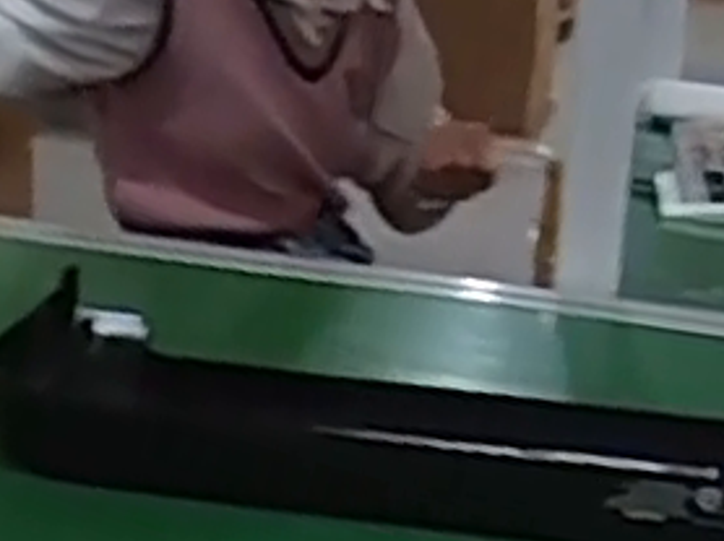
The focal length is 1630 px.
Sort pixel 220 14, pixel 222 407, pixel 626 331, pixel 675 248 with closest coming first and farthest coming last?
pixel 222 407
pixel 626 331
pixel 675 248
pixel 220 14

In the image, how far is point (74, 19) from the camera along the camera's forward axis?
1.473m

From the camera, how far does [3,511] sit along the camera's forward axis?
28.82 inches

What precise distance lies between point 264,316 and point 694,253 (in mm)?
403

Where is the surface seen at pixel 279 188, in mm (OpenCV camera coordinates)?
(-81, -81, 1598)

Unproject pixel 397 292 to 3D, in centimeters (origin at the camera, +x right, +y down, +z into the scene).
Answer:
(2.3, 1.5, 109.2)

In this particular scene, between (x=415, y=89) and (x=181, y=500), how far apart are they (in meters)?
1.046

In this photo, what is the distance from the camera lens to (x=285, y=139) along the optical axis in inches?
62.79

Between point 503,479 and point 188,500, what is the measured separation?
14.7cm

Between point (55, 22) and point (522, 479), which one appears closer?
point (522, 479)

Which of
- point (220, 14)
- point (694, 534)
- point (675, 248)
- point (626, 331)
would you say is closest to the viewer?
point (694, 534)

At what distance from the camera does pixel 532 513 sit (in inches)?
29.13

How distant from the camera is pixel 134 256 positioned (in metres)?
1.148

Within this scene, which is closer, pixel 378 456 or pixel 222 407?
pixel 378 456

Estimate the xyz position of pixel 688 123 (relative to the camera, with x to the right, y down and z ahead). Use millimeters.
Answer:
(344, -155, 1715)

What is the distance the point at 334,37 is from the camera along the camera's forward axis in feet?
5.280

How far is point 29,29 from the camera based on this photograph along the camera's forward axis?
1.471 m

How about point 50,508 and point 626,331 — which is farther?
point 626,331

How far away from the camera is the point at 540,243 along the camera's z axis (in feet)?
9.594

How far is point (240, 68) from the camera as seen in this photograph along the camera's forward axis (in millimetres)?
1552

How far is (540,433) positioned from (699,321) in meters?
0.264

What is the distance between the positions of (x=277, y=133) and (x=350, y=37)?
126mm

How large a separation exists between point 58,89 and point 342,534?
87.2 centimetres
